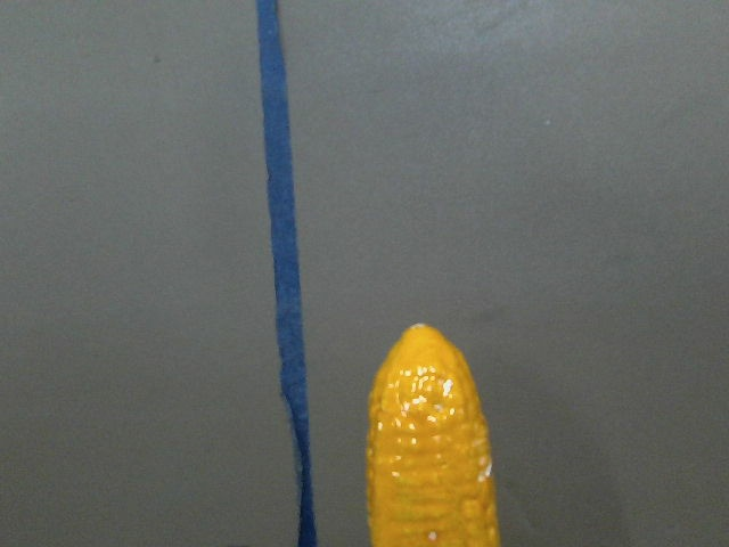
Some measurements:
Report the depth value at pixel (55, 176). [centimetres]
21 cm
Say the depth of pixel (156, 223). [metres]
0.20 m
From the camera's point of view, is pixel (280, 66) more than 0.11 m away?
yes
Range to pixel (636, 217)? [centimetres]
18 cm
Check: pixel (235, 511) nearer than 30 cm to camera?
yes
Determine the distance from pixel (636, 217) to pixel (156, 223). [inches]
7 in
